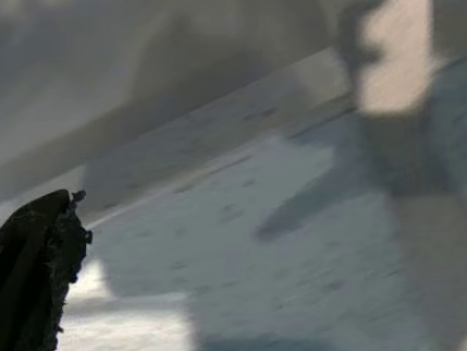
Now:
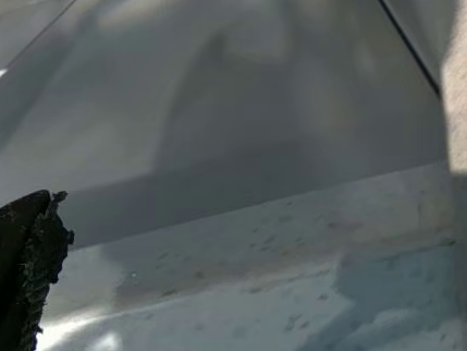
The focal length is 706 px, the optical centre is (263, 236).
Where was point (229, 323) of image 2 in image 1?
[170, 225]
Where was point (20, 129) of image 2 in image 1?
out of view
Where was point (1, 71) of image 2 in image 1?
out of view
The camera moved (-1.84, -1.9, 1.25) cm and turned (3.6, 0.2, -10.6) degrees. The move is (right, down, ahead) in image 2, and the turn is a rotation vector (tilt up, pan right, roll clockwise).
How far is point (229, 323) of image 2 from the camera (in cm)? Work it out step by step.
Match in image 1: (170, 225)
Lens distortion: small
With the camera's turn undone = (170, 225) rotated by (-3.6, -0.2, 10.6) degrees = (167, 252)
Disparity in y = 252 - 323 = -71 px
Pixels from centre = 252 - 236 = 16 px
Depth = (focal length × move down - pixels from centre × move ahead) / disparity = (706 × (-1.9) - 16 × 1.25) / (-71) = (-1341.4 - 20) / (-71) = -1361.4 / (-71) = 19.2 cm
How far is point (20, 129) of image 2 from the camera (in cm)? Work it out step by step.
Match in image 1: out of view, so can't triangulate
Depth ≈ 44.5 cm
